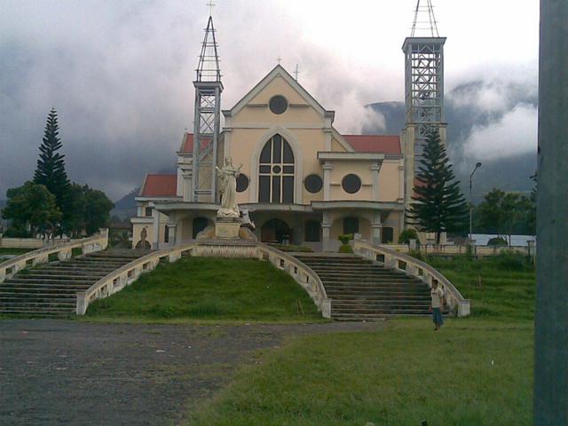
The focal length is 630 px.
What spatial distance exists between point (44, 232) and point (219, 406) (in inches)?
1532

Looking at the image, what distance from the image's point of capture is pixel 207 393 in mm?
6895

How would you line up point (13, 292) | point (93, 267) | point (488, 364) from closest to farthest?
point (488, 364) → point (13, 292) → point (93, 267)

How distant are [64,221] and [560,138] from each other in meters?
47.7

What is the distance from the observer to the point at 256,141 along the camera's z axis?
127ft

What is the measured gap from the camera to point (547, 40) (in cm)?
259

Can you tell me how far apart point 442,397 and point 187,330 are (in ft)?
29.0

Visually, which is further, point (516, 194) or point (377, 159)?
point (516, 194)

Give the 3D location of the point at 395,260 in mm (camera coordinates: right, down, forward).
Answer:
(4133, 1762, 23375)

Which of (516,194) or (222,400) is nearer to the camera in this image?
(222,400)

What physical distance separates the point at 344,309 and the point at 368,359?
976cm

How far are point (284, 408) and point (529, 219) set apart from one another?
46.1 m

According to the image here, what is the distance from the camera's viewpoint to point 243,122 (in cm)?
3903

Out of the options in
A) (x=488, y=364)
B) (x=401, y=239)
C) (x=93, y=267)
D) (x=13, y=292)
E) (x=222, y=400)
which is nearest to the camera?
(x=222, y=400)

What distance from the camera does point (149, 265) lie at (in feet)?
74.3

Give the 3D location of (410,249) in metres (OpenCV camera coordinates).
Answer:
(5.82, 1.70, 29.00)

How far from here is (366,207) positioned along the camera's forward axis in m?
34.8

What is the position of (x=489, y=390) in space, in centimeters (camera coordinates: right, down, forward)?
(216, 187, 664)

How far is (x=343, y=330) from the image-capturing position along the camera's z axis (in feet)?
48.2

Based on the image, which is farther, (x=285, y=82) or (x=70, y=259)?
(x=285, y=82)

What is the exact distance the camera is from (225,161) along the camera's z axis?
27891mm

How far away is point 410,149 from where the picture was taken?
45219 mm

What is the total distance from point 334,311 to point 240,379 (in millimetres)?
11012
